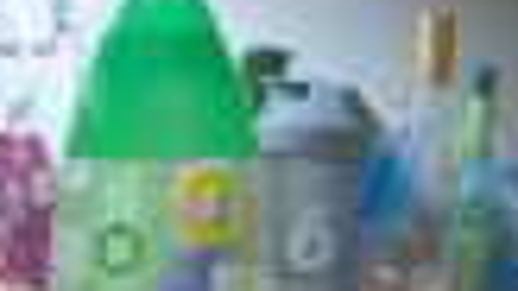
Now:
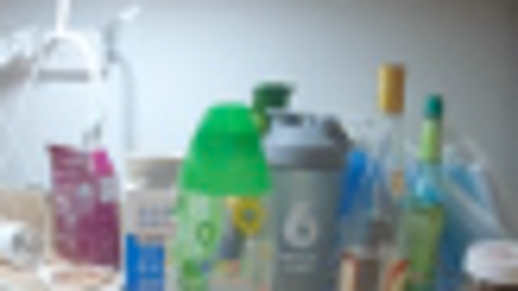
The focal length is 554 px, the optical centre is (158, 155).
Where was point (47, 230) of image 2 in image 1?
out of view
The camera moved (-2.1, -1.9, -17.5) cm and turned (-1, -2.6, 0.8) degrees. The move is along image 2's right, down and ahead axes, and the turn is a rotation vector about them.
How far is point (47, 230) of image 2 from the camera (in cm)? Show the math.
Same point in image 1: out of view, so can't triangulate
Depth ≈ 76.6 cm
